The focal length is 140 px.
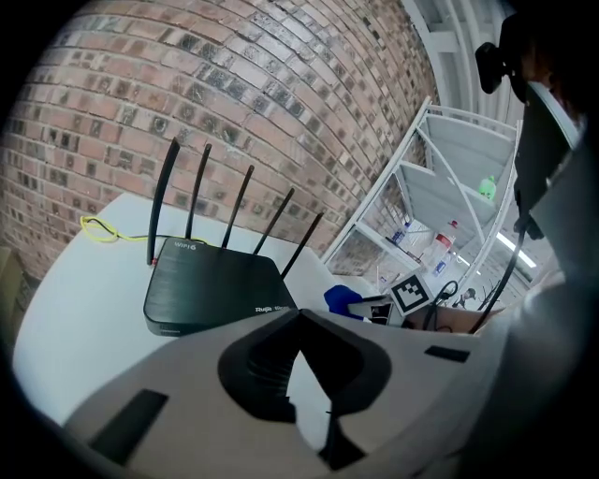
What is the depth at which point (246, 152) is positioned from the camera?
38.6 centimetres

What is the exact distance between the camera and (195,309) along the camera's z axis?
154 mm

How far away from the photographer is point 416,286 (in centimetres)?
20.0

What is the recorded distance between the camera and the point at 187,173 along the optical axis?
33.3cm

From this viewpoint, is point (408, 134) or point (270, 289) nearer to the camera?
point (270, 289)

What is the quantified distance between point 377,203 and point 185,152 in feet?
3.376

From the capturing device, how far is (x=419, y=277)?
20.0 centimetres

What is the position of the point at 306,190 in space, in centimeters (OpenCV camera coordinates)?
(2.7, -20.1, 56.8)

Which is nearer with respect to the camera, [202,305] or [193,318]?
[193,318]

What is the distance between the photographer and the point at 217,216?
0.454 metres

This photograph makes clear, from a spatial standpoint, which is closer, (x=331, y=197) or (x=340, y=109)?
(x=340, y=109)

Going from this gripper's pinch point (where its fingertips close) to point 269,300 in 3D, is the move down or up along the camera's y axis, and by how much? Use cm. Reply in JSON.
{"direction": "down", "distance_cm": 6.4}

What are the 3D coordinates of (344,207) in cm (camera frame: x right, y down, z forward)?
(24.4, -17.1, 73.7)

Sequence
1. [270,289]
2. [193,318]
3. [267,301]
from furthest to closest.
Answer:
[270,289], [267,301], [193,318]

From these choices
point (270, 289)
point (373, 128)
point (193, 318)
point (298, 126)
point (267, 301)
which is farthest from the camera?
point (373, 128)

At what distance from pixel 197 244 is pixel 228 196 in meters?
0.242

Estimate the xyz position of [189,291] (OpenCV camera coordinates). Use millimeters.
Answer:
(-162, 78, 169)

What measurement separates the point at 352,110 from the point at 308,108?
21.2 cm

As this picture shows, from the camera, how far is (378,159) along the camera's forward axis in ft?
2.150

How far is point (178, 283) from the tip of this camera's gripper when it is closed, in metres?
0.196

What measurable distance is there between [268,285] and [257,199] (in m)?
0.332

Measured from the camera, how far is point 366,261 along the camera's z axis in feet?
4.371

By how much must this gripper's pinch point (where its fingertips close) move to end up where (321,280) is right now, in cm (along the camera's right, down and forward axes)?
(7.6, 11.0, 42.8)

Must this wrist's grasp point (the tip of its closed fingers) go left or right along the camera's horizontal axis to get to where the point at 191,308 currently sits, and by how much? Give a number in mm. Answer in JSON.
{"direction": "left", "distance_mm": 154}

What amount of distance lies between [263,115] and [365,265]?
1.465m

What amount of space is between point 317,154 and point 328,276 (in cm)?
50.8

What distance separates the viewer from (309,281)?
19.01 inches
